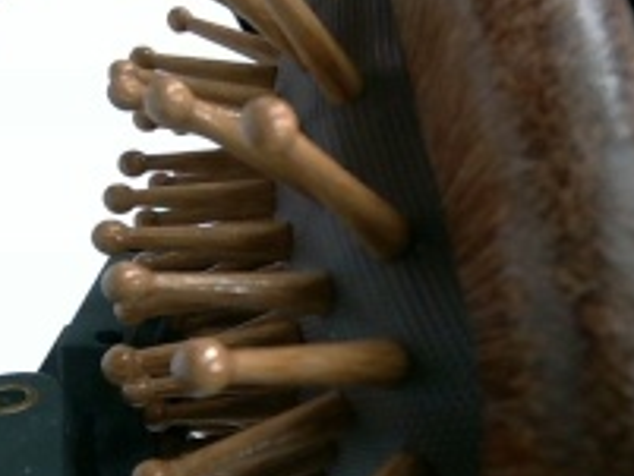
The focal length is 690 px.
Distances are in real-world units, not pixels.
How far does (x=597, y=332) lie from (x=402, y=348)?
24 mm

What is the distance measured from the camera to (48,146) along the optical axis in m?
0.281

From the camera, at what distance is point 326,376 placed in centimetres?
6.9

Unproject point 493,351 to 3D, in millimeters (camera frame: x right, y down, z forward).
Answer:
(14, 9, 54)

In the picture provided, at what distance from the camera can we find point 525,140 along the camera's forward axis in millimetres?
54

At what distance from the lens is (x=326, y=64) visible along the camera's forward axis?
0.264 feet

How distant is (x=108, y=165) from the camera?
310 millimetres

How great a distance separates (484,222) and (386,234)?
0.64 inches

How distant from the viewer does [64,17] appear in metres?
0.341

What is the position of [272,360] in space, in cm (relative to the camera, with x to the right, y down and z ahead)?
(-0.4, 1.2, 6.7)

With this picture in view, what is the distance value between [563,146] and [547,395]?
0.061ft

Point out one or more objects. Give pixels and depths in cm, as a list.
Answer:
- wooden bristles [241,291]: 8.0 cm

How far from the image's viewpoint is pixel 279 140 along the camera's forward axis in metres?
0.067

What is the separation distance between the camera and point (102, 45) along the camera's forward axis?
1.179ft

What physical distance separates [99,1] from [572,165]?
0.378 meters
